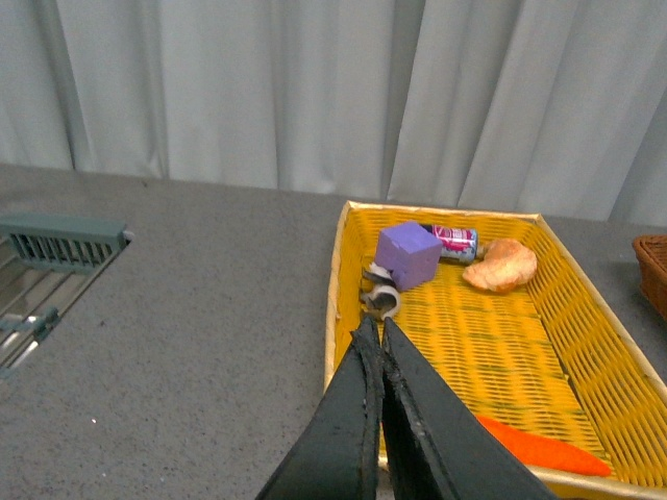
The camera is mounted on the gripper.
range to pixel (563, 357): 45 cm.
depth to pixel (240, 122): 69 cm.
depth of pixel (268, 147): 71 cm.
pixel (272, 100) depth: 67 cm.
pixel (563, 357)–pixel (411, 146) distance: 39 cm.
